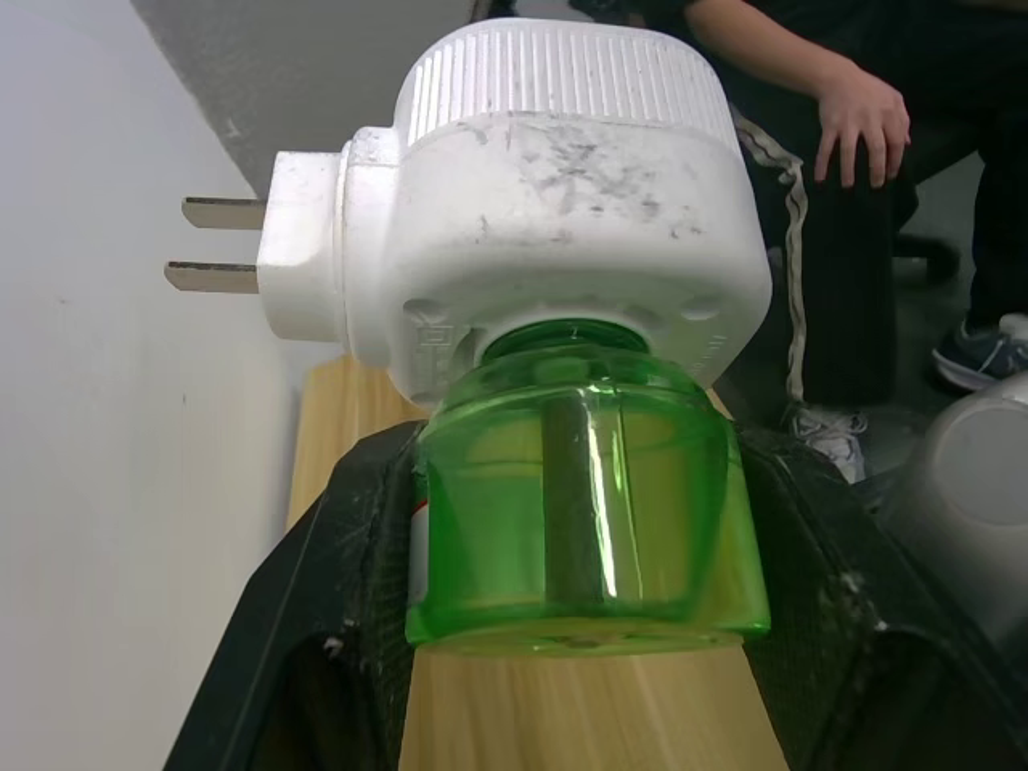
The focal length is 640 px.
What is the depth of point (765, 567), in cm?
7.2
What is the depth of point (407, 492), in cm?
7.4
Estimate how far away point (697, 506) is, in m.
0.07
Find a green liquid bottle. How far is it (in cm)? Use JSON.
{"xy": [587, 530], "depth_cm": 6.3}
